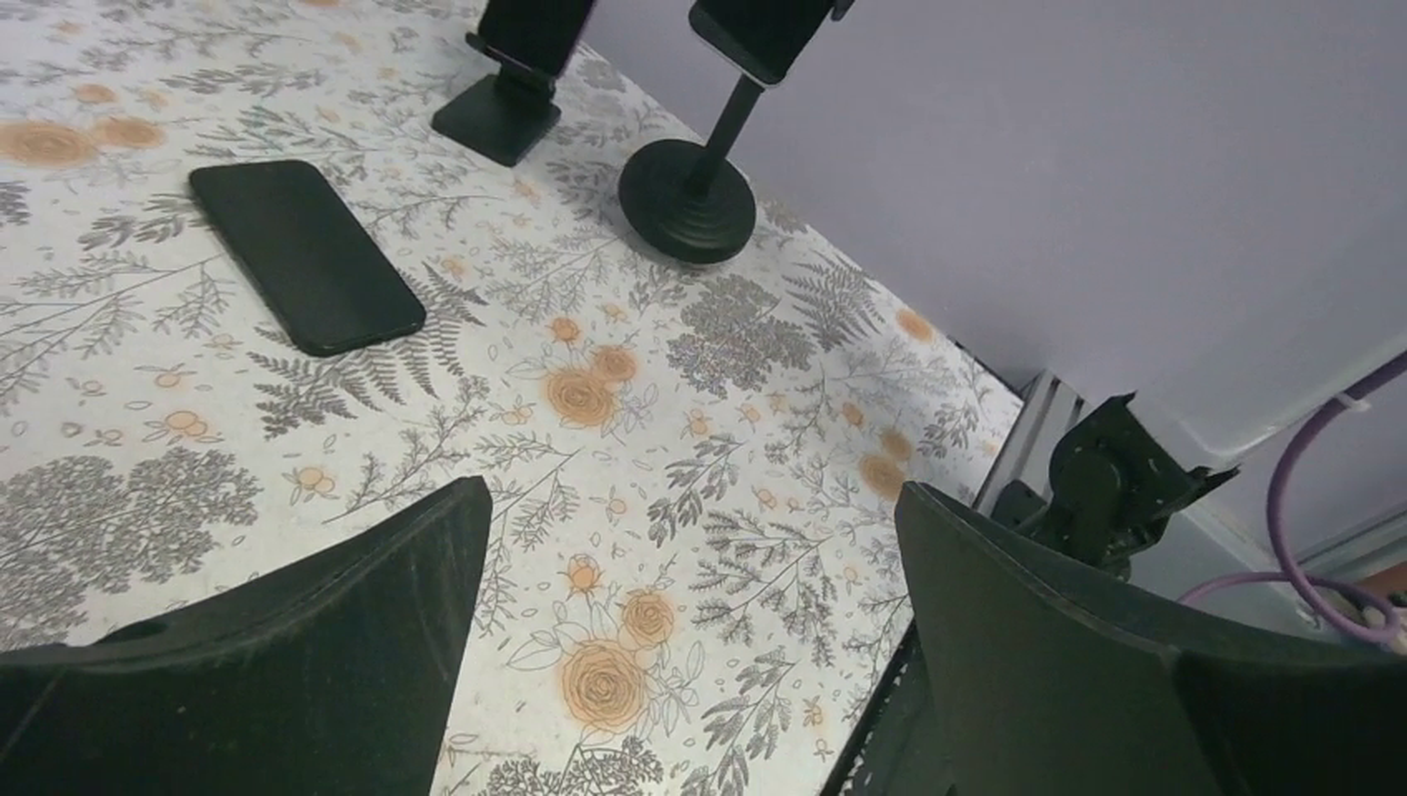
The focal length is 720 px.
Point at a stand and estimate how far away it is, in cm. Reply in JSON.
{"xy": [686, 194], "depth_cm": 54.6}
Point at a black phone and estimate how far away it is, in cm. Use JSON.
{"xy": [324, 277], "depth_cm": 39.3}
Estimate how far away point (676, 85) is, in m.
0.78
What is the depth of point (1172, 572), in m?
0.58
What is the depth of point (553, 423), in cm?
40.7
